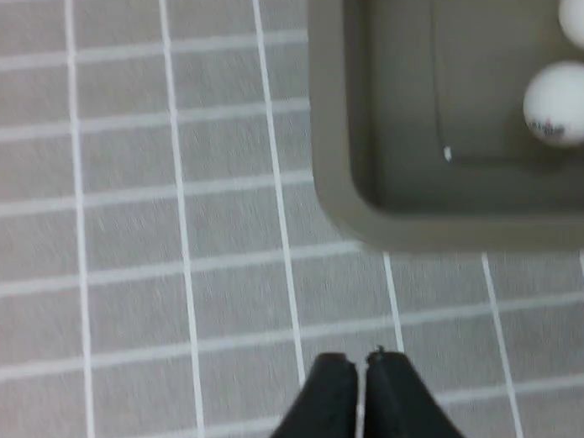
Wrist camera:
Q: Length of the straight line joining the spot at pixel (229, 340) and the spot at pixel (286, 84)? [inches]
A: 5.1in
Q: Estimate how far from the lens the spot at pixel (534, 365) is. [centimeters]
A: 34.1cm
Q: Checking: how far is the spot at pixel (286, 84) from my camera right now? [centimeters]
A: 38.0cm
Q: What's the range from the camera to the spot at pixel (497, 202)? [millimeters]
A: 359mm
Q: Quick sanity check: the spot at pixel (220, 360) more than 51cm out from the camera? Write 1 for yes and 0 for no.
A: 0
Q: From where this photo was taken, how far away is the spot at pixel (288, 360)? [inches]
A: 13.5in
